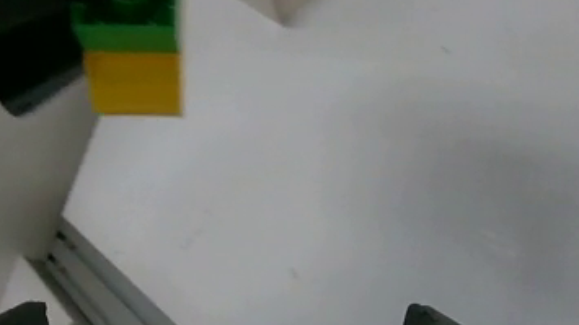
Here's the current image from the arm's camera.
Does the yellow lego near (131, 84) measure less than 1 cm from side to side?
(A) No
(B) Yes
A
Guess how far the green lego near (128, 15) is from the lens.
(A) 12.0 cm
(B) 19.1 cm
B
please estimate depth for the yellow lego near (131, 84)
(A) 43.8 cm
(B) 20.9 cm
B
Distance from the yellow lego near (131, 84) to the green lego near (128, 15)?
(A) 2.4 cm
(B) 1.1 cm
A
